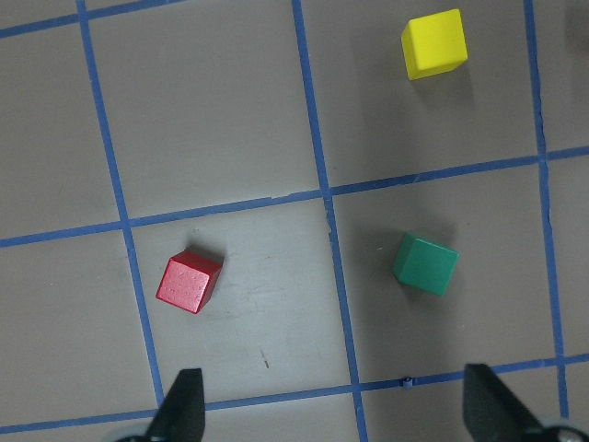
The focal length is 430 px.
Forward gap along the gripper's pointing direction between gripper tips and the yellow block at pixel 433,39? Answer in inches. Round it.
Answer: 11 inches
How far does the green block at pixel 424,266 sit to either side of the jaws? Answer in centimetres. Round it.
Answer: Right: 12 centimetres
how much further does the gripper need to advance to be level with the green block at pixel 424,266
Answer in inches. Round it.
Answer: 11 inches
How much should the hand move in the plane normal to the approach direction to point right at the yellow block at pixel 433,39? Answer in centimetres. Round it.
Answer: Right: 12 centimetres, up: 21 centimetres
